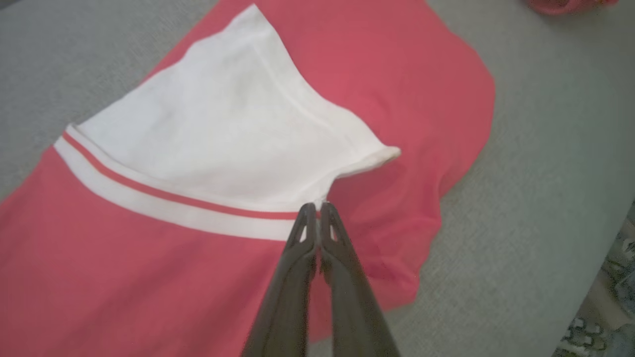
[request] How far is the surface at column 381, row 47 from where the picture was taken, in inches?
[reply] It's roughly 6.6 in from the lens.
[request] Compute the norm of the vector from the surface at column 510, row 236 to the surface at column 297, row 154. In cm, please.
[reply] Just about 16.0 cm.
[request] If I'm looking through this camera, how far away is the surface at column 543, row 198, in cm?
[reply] Its depth is about 18.0 cm.
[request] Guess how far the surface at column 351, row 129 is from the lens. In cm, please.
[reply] Somewhere near 14.0 cm.
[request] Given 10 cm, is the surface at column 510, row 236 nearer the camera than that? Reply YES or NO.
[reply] NO
